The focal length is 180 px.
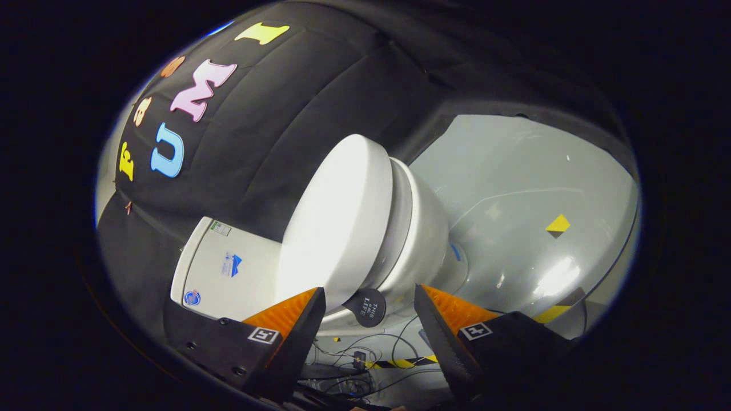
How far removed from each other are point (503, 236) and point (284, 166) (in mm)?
1030

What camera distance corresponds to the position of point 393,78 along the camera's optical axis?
0.745 metres

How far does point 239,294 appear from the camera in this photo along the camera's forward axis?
347mm

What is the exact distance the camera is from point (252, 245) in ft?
1.709

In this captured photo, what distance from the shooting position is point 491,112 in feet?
2.514

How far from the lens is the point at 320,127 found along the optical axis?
812 mm

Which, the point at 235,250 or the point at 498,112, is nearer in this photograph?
the point at 235,250

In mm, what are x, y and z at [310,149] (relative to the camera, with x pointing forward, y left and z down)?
(874, 313, -348)

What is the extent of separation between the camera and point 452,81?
2.459 feet

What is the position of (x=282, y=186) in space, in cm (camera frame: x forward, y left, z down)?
(94.2, 49.2, -13.8)

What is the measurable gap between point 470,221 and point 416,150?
69.9 cm

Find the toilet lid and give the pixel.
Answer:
[337,222]

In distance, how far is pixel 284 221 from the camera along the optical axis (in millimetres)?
1084

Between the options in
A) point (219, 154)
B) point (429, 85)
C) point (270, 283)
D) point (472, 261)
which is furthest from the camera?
point (429, 85)

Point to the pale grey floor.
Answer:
(514, 188)

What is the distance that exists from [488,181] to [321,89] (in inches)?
34.91

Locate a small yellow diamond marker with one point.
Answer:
(558, 224)

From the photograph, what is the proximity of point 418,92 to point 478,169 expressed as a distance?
64.9cm

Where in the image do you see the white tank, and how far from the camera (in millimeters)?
[228, 268], 385 millimeters

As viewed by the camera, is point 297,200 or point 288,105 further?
point 297,200

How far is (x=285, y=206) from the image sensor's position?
40.33 inches
